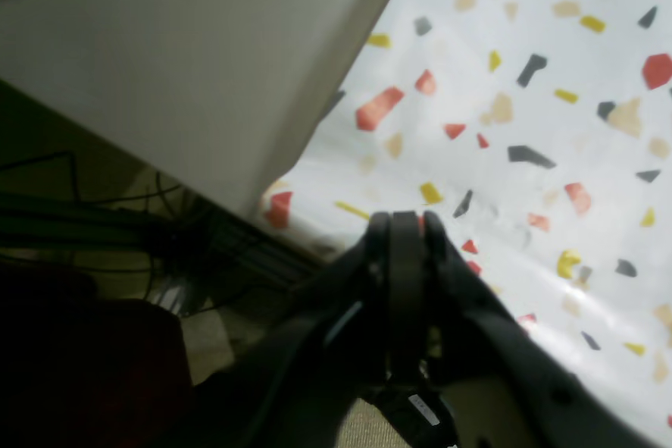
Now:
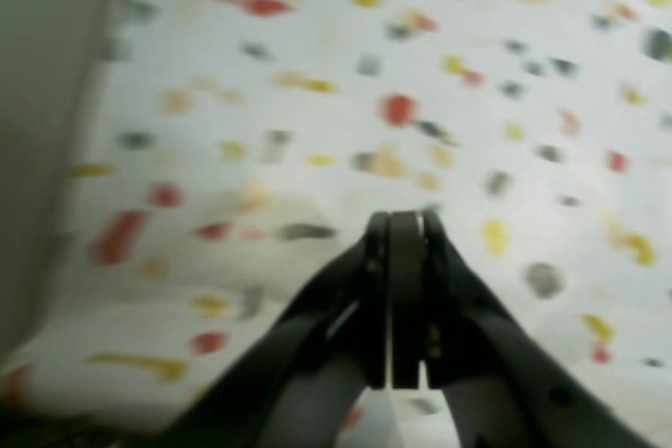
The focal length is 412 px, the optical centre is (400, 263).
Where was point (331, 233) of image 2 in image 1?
[550, 165]
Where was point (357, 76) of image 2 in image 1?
[633, 25]
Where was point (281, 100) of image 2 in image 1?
[550, 25]
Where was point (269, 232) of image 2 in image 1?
[499, 147]
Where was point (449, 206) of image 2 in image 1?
[671, 177]
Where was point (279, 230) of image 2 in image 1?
[508, 148]
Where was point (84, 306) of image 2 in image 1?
[332, 157]
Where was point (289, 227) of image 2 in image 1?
[517, 148]
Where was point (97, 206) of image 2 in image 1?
[369, 73]
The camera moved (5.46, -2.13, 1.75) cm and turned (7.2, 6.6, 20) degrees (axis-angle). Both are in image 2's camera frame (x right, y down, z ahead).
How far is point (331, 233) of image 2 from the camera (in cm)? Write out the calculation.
In image 1: (550, 165)
Lens distortion: small
Without the rotation = (550, 165) rotated by (-7.2, -6.6, -20) degrees = (465, 185)
Shift in x = 465 - 331 = 134 px
Pixels from centre = 465 - 400 = 65 px
Depth = (focal length * move right - pixels from centre * move ahead) / shift = (412 * 5.46 - 65 * 1.75) / 134 = (2249.52 - 113.75) / 134 = 2135.77 / 134 = 15.9 cm
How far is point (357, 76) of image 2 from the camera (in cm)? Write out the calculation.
In image 1: (633, 25)
Lens distortion: small
Without the rotation = (633, 25) rotated by (-7.2, -6.6, -20) degrees = (487, 48)
Shift in x = 487 - 357 = 130 px
Pixels from centre = 487 - 400 = 87 px
Depth = (focal length * move right - pixels from centre * move ahead) / shift = (412 * 5.46 - 87 * 1.75) / 130 = (2249.52 - 152.25) / 130 = 2097.27 / 130 = 16.1 cm
